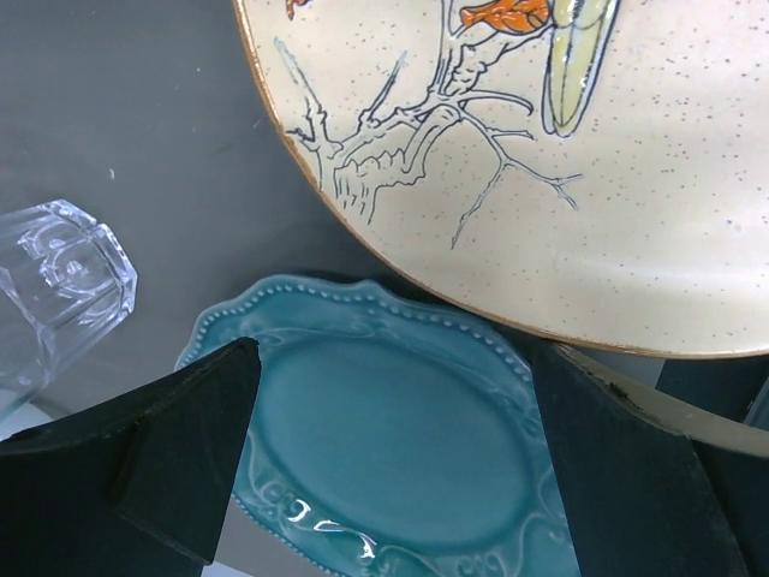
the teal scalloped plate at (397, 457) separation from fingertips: 9.1cm.
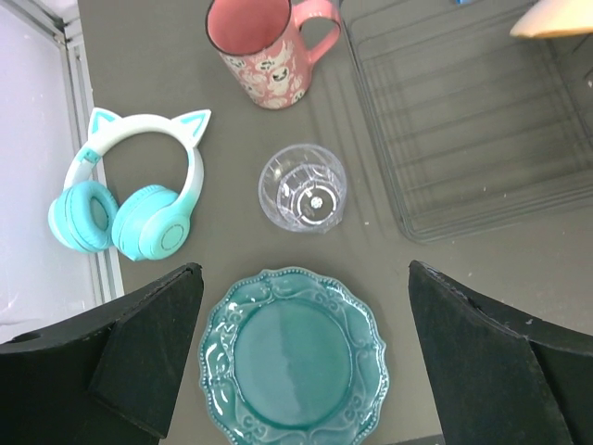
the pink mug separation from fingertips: 33.6cm.
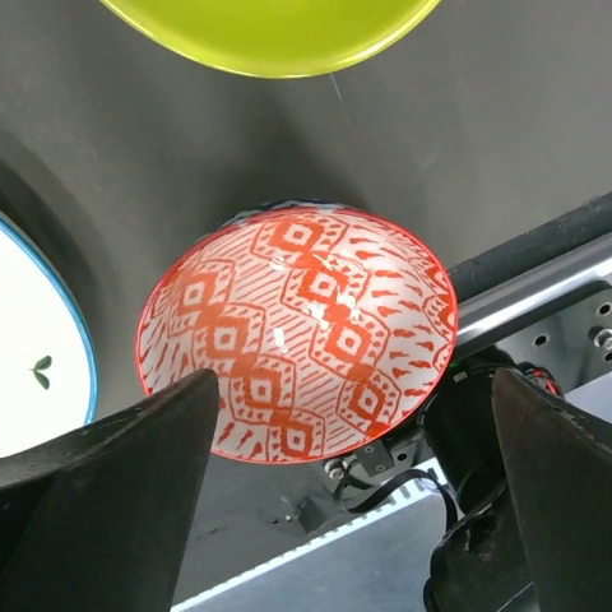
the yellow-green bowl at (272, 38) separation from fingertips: 9.6cm.
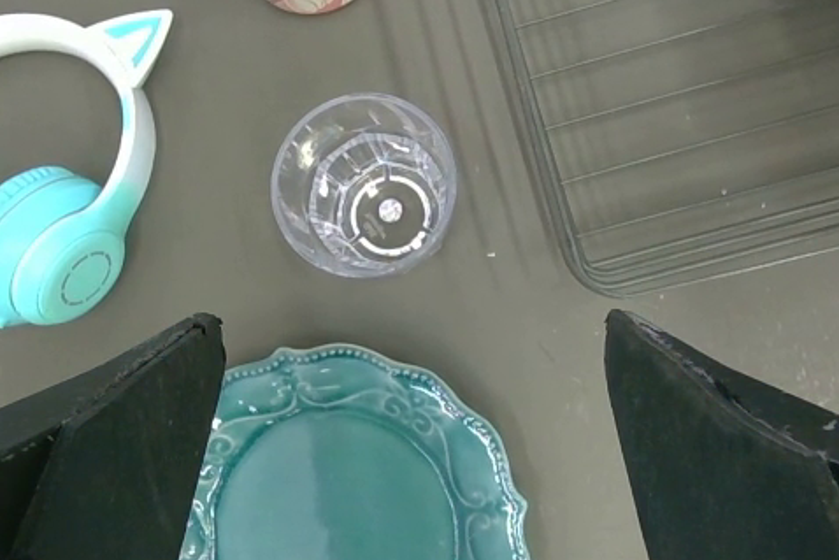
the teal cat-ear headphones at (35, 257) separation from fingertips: 27.0cm.
